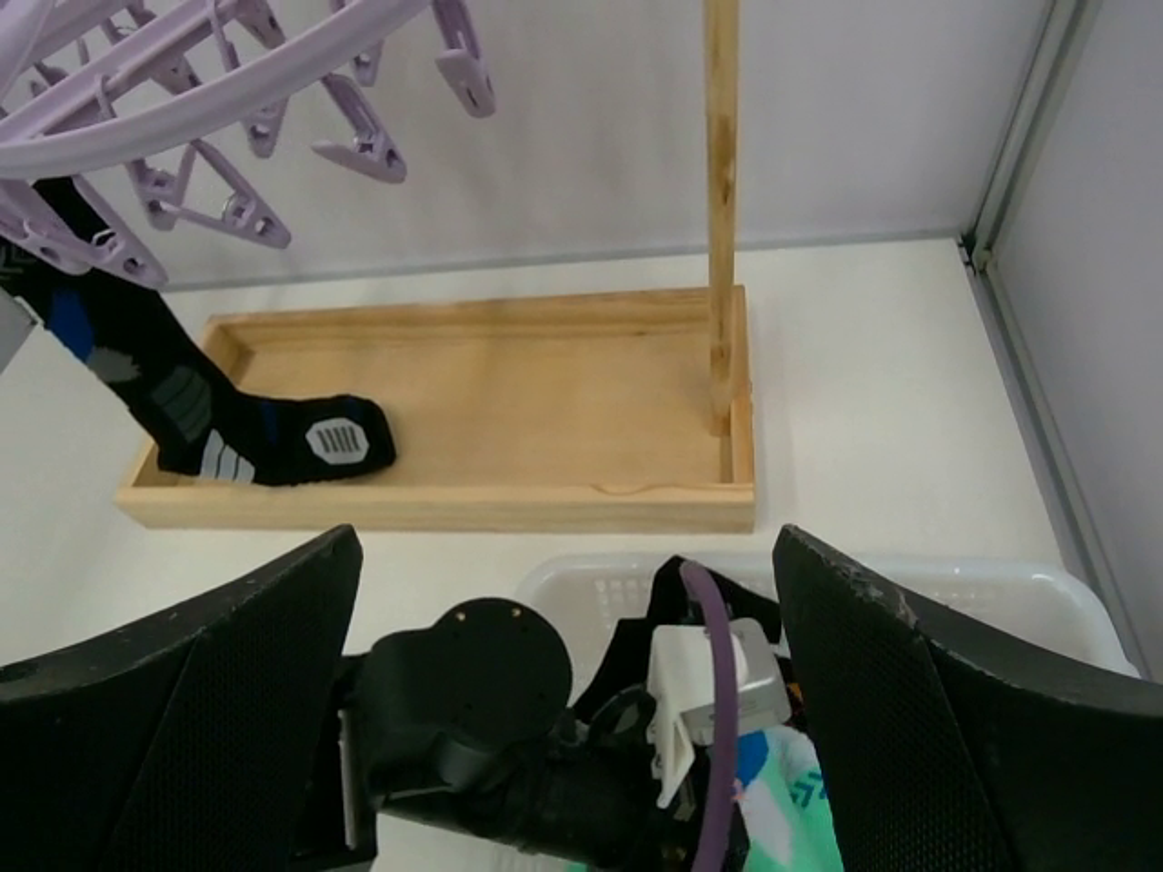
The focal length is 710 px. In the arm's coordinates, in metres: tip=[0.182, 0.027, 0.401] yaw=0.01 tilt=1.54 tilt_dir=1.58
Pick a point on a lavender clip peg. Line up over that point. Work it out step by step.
Lavender clip peg: pixel (458, 31)
Spot straight below the gripper: (668, 846)
Error right in the image ≈ -0.049 m
Error up in the image ≈ 0.263 m
Image right, in the arm's axes = (cos(yaw), sin(yaw)) = (cos(0.01), sin(0.01)) = (1.000, 0.010)
Image up, in the arm's axes = (-sin(yaw), cos(yaw)) = (-0.010, 1.000)
Move = error right * image right + error up * image up = -0.049 * (1.000, 0.010) + 0.263 * (-0.010, 1.000) = (-0.052, 0.263) m
New position = tip + move = (0.182, 0.027) + (-0.052, 0.263) = (0.130, 0.290) m
Distance to move = sqrt((-0.052)^2 + 0.263^2) = 0.268 m
Already lined up (within 0.02 m)? 0.268 >= 0.02, so no
